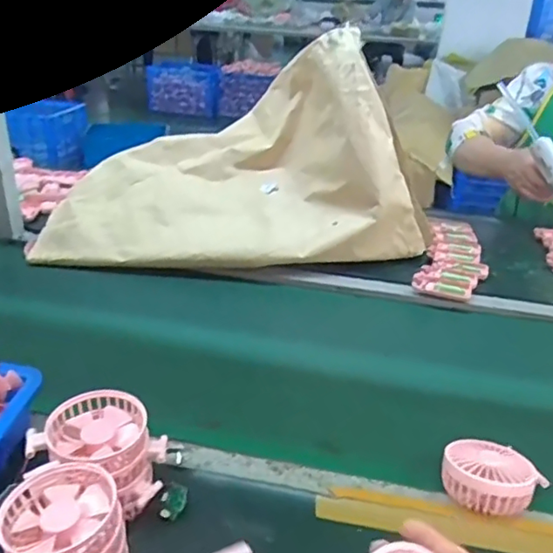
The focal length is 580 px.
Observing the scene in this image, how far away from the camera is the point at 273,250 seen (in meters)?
0.993

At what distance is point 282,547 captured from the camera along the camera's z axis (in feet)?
1.773

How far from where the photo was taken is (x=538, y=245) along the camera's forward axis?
1098 mm

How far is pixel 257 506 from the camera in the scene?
1.873 ft

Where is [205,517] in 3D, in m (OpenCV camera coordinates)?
(-0.069, 0.236, 0.562)

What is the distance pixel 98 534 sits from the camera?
1.443 ft

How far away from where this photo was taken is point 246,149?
3.702 ft

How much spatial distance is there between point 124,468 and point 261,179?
0.675 metres

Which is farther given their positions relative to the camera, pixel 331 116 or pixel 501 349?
pixel 331 116

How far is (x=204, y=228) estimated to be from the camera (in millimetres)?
1032

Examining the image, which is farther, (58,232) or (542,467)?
(58,232)

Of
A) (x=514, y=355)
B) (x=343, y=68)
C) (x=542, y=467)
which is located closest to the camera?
(x=542, y=467)

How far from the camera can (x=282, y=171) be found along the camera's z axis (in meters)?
1.085

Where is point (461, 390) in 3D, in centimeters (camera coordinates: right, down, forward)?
(24.9, 15.3, 77.4)

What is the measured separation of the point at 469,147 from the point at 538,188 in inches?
8.94

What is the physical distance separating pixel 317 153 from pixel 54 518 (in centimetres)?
74.6

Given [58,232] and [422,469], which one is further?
[58,232]

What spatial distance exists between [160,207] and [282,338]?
375 mm

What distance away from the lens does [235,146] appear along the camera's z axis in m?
1.139

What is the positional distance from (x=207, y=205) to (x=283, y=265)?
7.47 inches

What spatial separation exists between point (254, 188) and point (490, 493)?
68.8 centimetres

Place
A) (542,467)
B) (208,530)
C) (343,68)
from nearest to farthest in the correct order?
(208,530)
(542,467)
(343,68)

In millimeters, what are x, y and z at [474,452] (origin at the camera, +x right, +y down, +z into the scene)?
(202, 179, 587)
